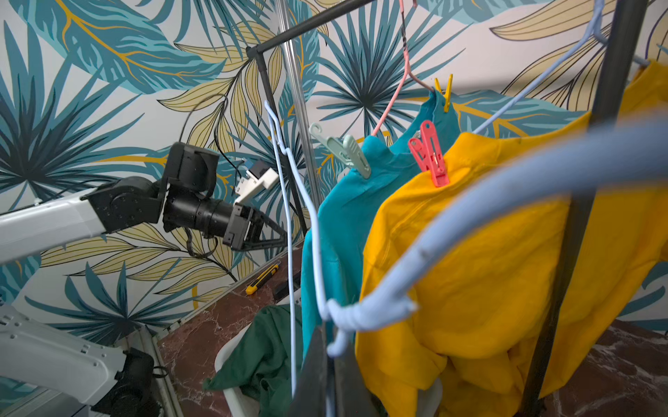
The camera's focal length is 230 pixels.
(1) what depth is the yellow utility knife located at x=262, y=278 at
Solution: It's roughly 79.0 centimetres from the lens.
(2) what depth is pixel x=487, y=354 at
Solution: It's roughly 28.3 centimetres from the lens.
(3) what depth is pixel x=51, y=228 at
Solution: It's roughly 30.3 centimetres from the lens.
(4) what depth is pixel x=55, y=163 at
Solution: It's roughly 53.0 centimetres from the lens.
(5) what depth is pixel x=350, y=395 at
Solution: It's roughly 6.2 centimetres from the lens.
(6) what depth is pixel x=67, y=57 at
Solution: It's roughly 51.1 centimetres from the lens.
